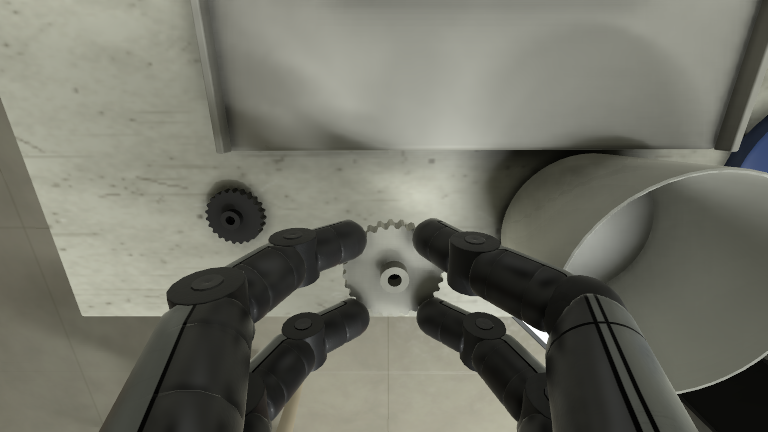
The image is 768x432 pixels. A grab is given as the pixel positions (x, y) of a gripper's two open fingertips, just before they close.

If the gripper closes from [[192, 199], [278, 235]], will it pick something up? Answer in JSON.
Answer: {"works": true}

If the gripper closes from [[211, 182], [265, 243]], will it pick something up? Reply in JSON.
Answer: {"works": true}

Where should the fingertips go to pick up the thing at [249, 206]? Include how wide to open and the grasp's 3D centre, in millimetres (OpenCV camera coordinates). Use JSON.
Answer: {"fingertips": [[205, 178], [267, 249]], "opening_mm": 58, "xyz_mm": [-94, 0, 202]}

